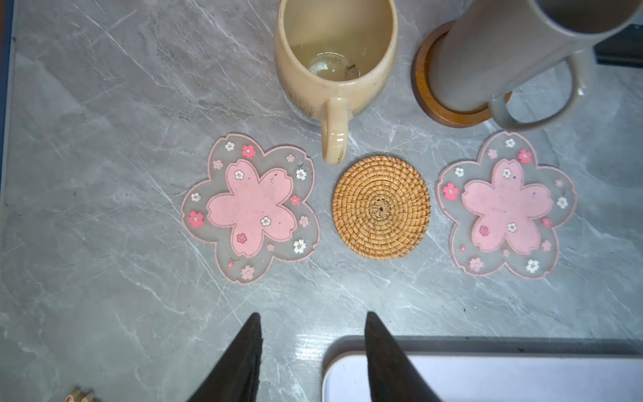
Question: depth of the surface at column 177, row 48
Measure in millimetres. Answer in JSON.
Answer: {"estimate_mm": 255}

Question: depth of the surface at column 387, row 268
Measure in millimetres. Answer in JSON.
Answer: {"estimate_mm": 251}

Question: depth of the surface at column 509, row 53
Measure in millimetres. Answer in JSON.
Answer: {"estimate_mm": 158}

Question: depth of the surface at column 444, row 91
Measure in millimetres. Answer in JSON.
Answer: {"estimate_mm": 230}

Question: depth of the surface at column 428, row 63
Measure in millimetres. Answer in JSON.
Answer: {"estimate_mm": 247}

Question: depth of the surface at column 267, row 235
Measure in millimetres. Answer in JSON.
Answer: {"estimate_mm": 249}

Question: Would the surface at column 461, row 50 be more than 100 mm from the camera in this shot? Answer in JSON.
Answer: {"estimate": true}

Question: I'm wondering how far the surface at column 444, row 91 is from the surface at column 387, row 268. Measure in millimetres. Answer in JSON.
Answer: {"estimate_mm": 184}

